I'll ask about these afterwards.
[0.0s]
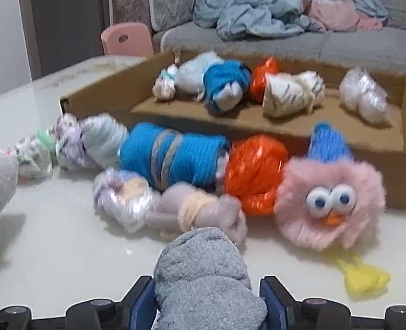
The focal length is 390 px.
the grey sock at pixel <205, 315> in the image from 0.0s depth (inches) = 4.5
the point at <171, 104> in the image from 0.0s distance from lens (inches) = 18.1
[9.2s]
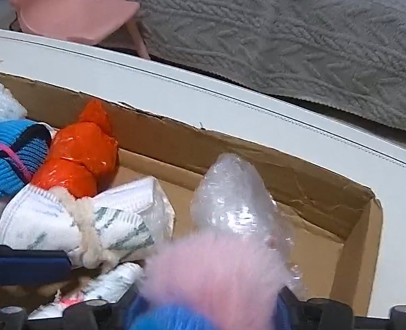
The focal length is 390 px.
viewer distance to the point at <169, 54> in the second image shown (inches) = 43.9
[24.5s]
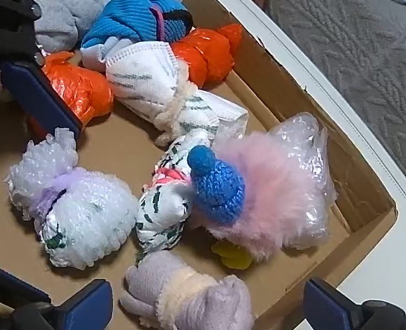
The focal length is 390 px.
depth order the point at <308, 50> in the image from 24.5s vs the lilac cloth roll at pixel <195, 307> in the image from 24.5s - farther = point at <308, 50> in the image from 24.5s
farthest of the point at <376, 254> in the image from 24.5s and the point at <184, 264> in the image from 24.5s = point at <376, 254> in the image from 24.5s
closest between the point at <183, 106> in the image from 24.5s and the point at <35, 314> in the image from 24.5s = point at <35, 314> in the image from 24.5s
